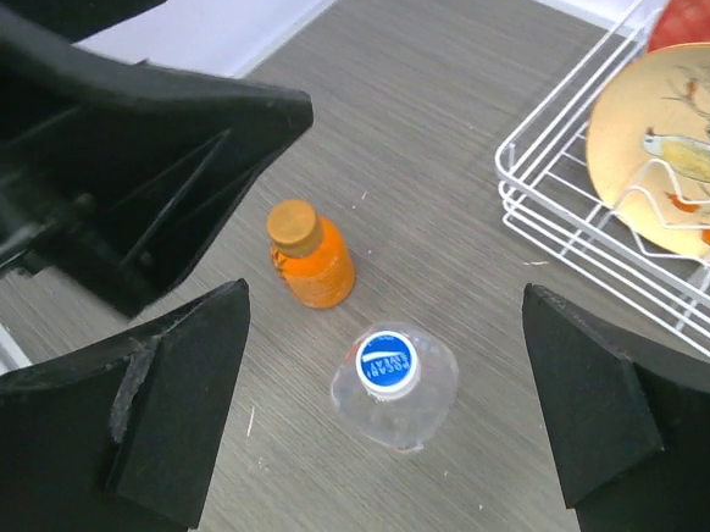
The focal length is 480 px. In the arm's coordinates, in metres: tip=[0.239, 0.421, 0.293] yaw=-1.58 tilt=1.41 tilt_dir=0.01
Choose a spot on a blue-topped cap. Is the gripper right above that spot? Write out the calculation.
Blue-topped cap: at (386, 360)
Going straight down, the gripper lands at: (403, 370)
Offset right in the image ≈ -0.008 m
Offset up in the image ≈ 0.005 m
Image right, in the arm's axes = (cos(yaw), sin(yaw)) = (cos(-1.58), sin(-1.58)) = (-0.009, -1.000)
Image up, in the arm's axes = (-sin(yaw), cos(yaw)) = (1.000, -0.009)
Move = offset right · image right + offset up · image up = -0.008 · (-0.009, -1.000) + 0.005 · (1.000, -0.009) = (0.005, 0.008) m
Target = tip + move = (0.239, 0.421) + (0.005, 0.008) = (0.244, 0.429) m
Length of the move = √(0.005² + 0.008²) = 0.009 m
Lined up (within 0.02 m)? 0.009 < 0.02, so yes
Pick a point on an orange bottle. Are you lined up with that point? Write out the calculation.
Orange bottle: at (310, 254)
Going straight down, the gripper lands at: (403, 370)
Offset right in the image ≈ -0.078 m
Offset up in the image ≈ 0.117 m
Image right, in the arm's axes = (cos(yaw), sin(yaw)) = (cos(-1.58), sin(-1.58)) = (-0.009, -1.000)
Image up, in the arm's axes = (-sin(yaw), cos(yaw)) = (1.000, -0.009)
Move = offset right · image right + offset up · image up = -0.078 · (-0.009, -1.000) + 0.117 · (1.000, -0.009) = (0.118, 0.077) m
Target = tip + move = (0.239, 0.421) + (0.118, 0.077) = (0.357, 0.498) m
Length of the move = √(0.118² + 0.077²) = 0.141 m
Lined up (within 0.02 m)? 0.141 ≥ 0.02, so no
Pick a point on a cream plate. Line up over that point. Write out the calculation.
Cream plate: at (692, 105)
Going straight down, the gripper lands at: (403, 370)
Offset right in the image ≈ 0.212 m
Offset up in the image ≈ 0.202 m
Image right, in the arm's axes = (cos(yaw), sin(yaw)) = (cos(-1.58), sin(-1.58)) = (-0.009, -1.000)
Image up, in the arm's axes = (-sin(yaw), cos(yaw)) = (1.000, -0.009)
Move = offset right · image right + offset up · image up = 0.212 · (-0.009, -1.000) + 0.202 · (1.000, -0.009) = (0.200, -0.214) m
Target = tip + move = (0.239, 0.421) + (0.200, -0.214) = (0.439, 0.207) m
Length of the move = √(0.200² + (-0.214)²) = 0.293 m
Lined up already (within 0.02 m)? 0.293 ≥ 0.02, so no
